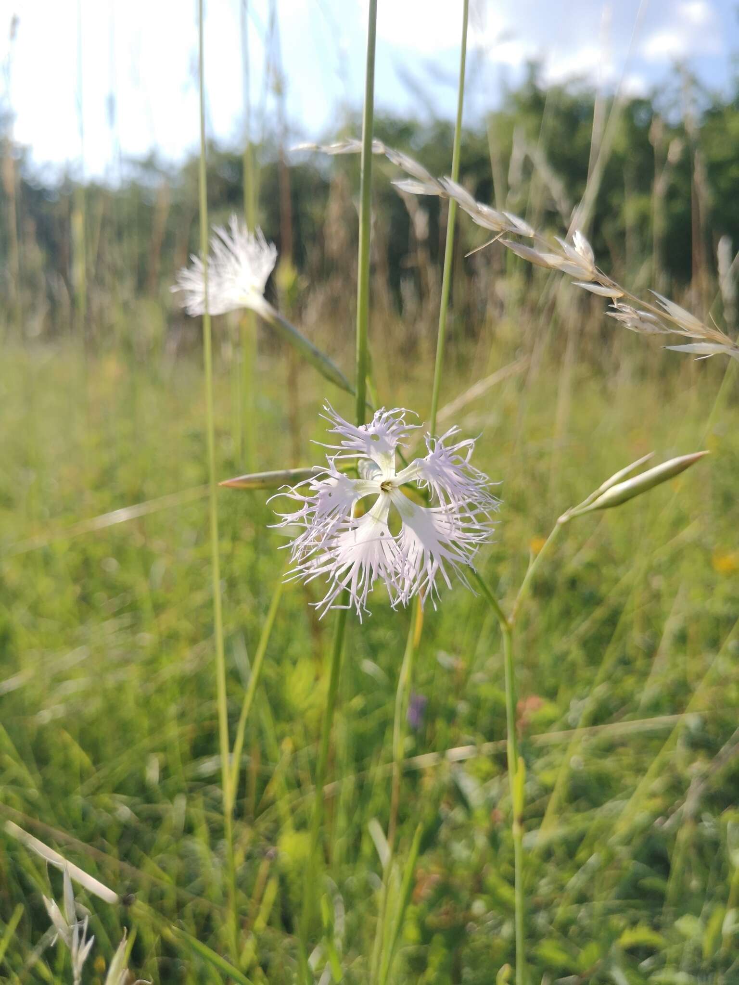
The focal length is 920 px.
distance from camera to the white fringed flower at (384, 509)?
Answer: Around 16.7 cm
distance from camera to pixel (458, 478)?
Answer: Around 16.3 cm
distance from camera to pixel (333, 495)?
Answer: Around 16.6 cm
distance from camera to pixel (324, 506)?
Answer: Around 16.6 cm
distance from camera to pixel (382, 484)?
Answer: Around 16.8 cm
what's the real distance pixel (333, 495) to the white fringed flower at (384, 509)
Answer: Around 1.0 cm
